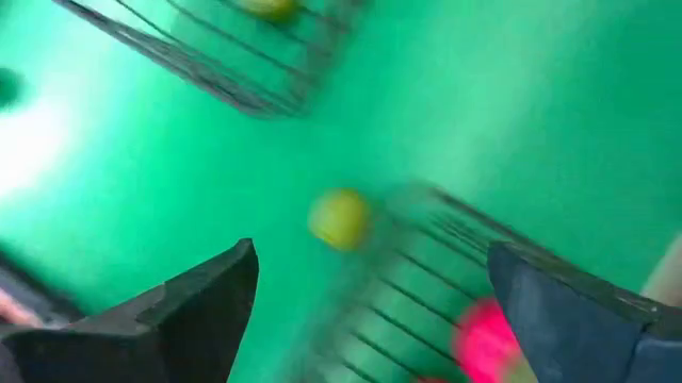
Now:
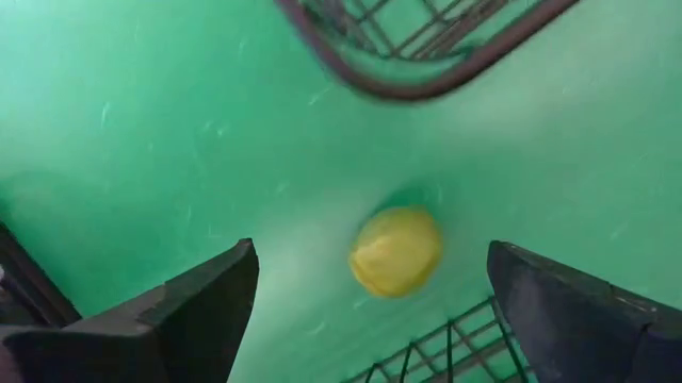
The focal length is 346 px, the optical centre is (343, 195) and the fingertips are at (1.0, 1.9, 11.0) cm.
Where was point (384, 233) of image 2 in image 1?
[332, 211]
